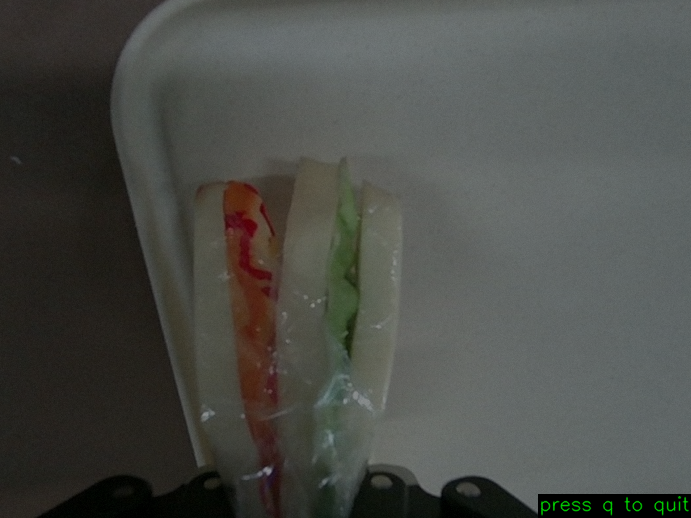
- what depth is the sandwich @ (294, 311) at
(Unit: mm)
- It's about 117 mm away.
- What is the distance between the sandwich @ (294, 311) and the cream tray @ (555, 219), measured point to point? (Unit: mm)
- Looks like 105 mm.
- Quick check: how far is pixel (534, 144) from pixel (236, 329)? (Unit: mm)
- Straight line: 112 mm.
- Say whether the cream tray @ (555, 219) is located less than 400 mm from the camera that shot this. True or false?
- true
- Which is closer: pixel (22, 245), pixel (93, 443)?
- Pixel (22, 245) is nearer.
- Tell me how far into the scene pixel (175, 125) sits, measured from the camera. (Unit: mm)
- About 147 mm from the camera.
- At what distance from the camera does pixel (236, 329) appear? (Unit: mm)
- It's roughly 115 mm from the lens.
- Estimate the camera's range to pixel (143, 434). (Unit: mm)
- Roughly 188 mm.
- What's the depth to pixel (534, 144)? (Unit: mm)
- It's 164 mm away.
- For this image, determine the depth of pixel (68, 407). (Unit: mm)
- About 180 mm.
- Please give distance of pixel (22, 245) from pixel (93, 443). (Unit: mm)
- Straight line: 79 mm.
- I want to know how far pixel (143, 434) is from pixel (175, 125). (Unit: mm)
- roughly 115 mm
